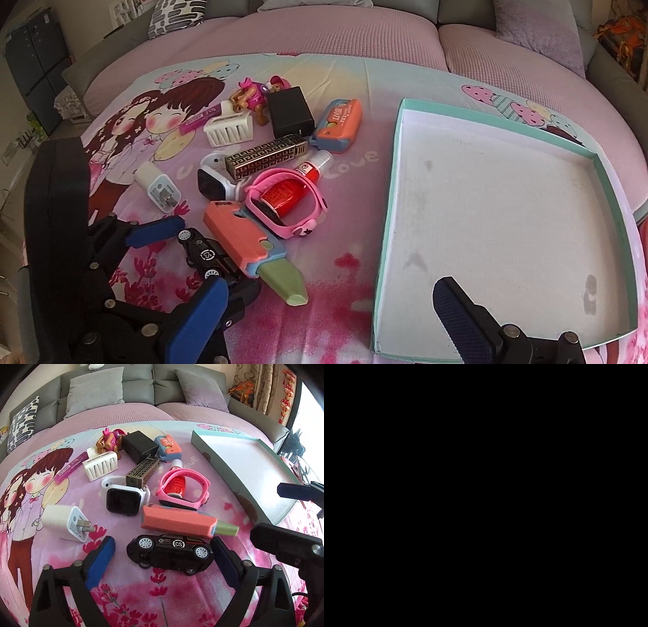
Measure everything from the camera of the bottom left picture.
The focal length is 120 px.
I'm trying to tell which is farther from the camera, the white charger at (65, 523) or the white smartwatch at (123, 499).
The white smartwatch
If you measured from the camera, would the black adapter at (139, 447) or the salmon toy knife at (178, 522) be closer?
The salmon toy knife
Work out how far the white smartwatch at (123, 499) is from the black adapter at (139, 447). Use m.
About 0.097 metres
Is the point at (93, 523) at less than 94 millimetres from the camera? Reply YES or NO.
NO
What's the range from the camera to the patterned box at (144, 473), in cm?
About 13.9 centimetres
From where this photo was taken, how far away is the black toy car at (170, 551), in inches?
About 3.6 inches
